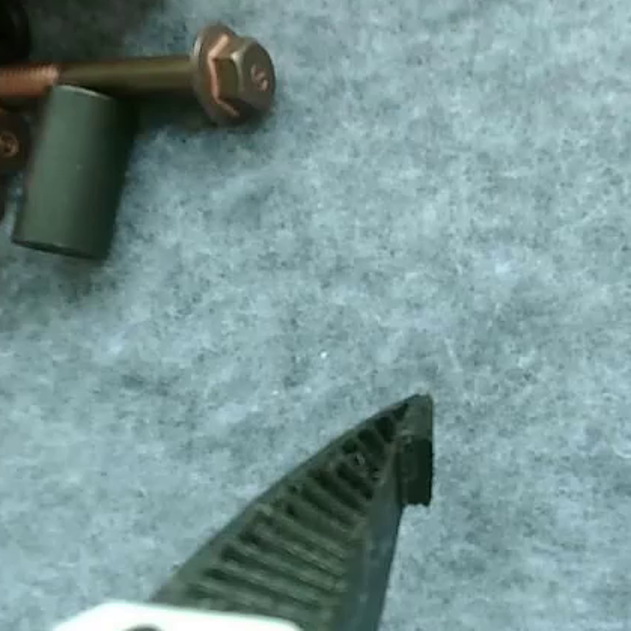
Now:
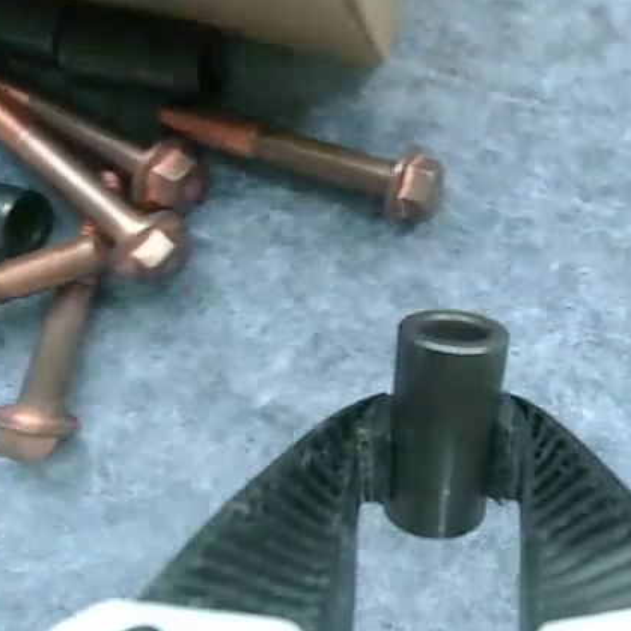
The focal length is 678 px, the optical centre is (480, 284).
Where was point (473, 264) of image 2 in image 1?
[329, 143]
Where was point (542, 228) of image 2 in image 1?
[395, 79]
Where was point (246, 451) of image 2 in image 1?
[116, 434]
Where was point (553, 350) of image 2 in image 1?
[444, 211]
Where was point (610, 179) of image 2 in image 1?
[456, 4]
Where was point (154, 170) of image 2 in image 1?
out of view
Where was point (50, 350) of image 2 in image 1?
out of view
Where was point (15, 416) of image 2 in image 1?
out of view
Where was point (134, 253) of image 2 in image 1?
out of view
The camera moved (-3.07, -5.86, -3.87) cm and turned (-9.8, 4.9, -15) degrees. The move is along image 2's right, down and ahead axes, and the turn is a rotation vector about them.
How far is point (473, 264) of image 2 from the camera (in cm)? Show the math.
Match in image 1: (329, 143)
Lens distortion: small
Without the rotation = (329, 143) rotated by (9.8, -4.9, 15) degrees = (318, -33)
Shift in y = -33 − 264 = -297 px
Pixels from centre = -33 − 284 = -317 px
Depth = (focal length × move down − pixels from centre × move ahead) / shift = (678 × (-5.86) − (-317) × (-3.87)) / (-297) = (-3973.08 − 1226.79) / (-297) = -5199.87 / (-297) = 17.5 cm
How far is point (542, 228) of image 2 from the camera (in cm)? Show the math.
Match in image 1: (395, 79)
Lens distortion: small
Without the rotation = (395, 79) rotated by (9.8, -4.9, 15) degrees = (405, -83)
Shift in y = -83 − 228 = -311 px
Pixels from centre = -83 − 284 = -367 px
Depth = (focal length × move down − pixels from centre × move ahead) / shift = (678 × (-5.86) − (-367) × (-3.87)) / (-311) = (-3973.08 − 1420.29) / (-311) = -5393.37 / (-311) = 17.3 cm
